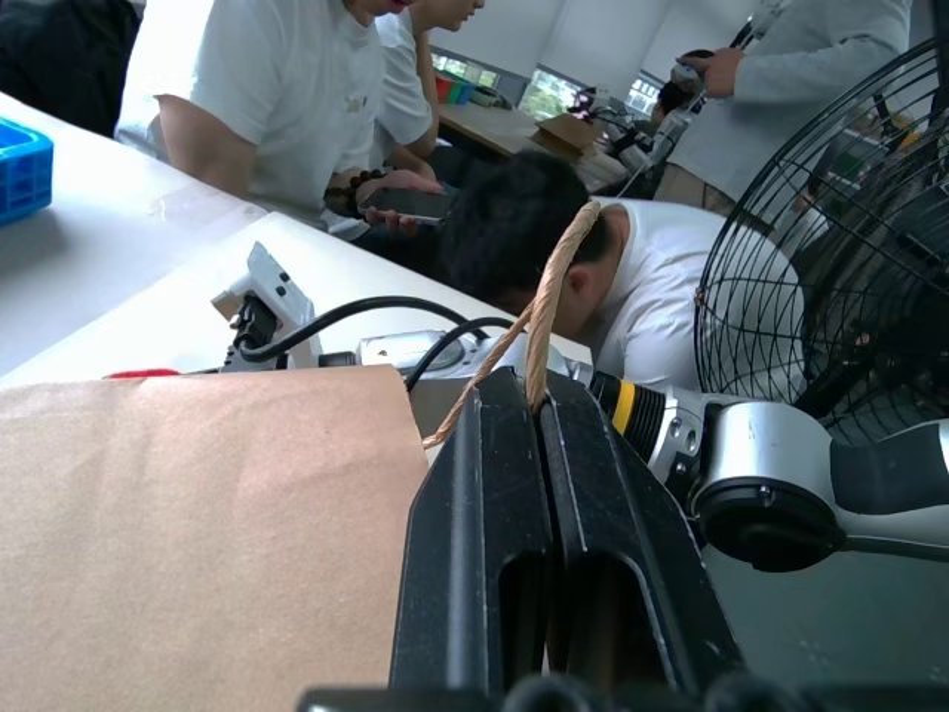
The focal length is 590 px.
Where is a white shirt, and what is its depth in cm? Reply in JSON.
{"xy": [288, 70], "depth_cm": 72.0}
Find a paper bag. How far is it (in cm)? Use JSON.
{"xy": [202, 530], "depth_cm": 12.4}
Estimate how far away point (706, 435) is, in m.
0.304
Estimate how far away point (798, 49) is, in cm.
114.8
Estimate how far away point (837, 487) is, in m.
0.276
